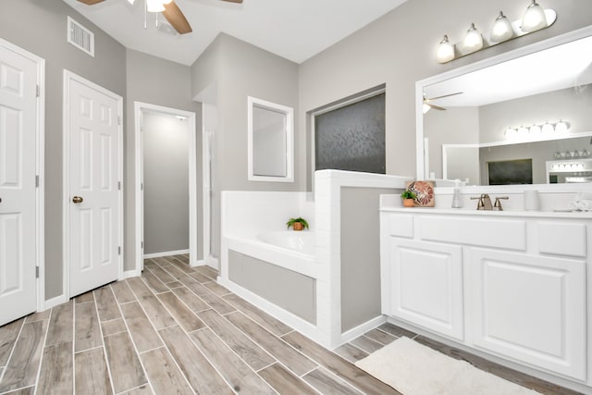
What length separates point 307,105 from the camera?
11.7ft

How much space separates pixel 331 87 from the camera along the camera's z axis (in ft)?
10.5

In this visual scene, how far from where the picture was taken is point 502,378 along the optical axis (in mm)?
1486

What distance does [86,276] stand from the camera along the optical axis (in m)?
2.81

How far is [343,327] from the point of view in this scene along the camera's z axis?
6.11 ft

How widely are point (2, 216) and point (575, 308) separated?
12.3 feet

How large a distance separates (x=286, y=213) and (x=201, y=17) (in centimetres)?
233

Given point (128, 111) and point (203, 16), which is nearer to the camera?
point (203, 16)

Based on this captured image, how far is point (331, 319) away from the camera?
69.9 inches

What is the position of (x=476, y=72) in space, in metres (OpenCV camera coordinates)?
(1.35, -0.93, 2.04)

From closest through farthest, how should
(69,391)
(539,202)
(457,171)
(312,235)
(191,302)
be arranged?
(69,391)
(539,202)
(457,171)
(191,302)
(312,235)

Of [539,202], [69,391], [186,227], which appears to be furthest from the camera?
[186,227]

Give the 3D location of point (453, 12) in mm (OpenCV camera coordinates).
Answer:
(1239, -1453, 2145)

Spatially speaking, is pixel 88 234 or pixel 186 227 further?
pixel 186 227

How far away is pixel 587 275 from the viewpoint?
4.37 ft

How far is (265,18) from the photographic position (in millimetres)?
2789

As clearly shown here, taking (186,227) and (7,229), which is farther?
(186,227)

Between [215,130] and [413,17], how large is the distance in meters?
2.73

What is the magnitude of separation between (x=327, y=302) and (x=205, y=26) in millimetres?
3012

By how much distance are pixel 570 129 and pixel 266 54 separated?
299cm

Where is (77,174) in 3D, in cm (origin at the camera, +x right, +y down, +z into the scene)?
(-218, -23, 273)

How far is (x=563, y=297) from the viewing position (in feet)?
4.54

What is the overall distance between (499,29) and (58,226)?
392 cm
